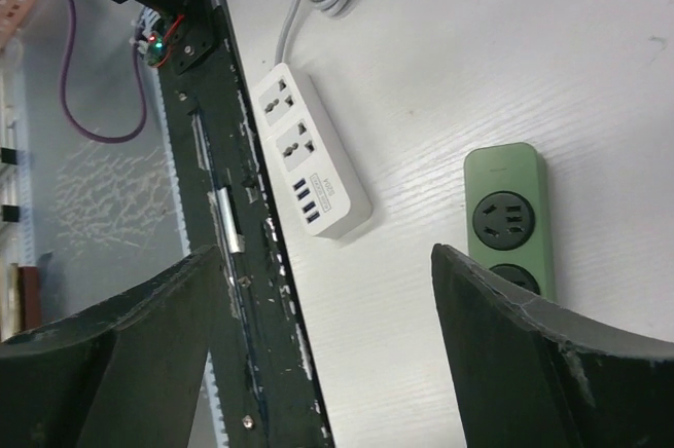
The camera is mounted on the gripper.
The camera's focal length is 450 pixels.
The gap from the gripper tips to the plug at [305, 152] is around 22 centimetres.
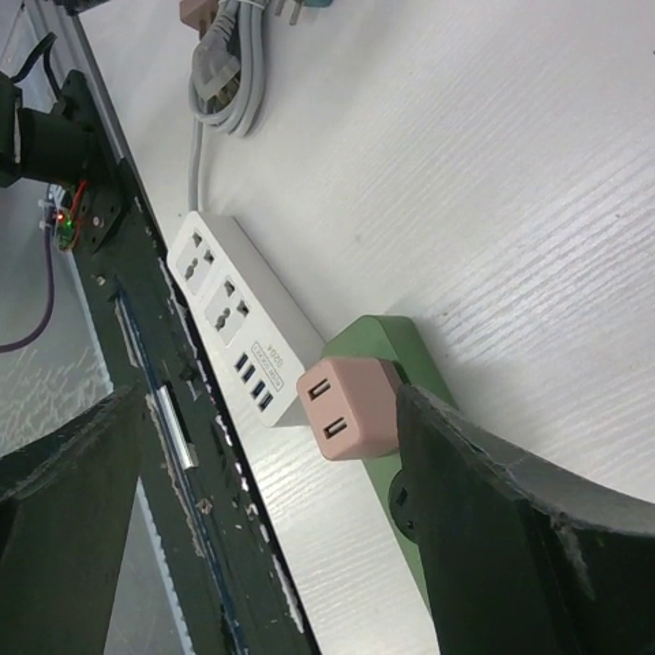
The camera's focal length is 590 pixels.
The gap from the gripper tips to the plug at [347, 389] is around 10 centimetres.
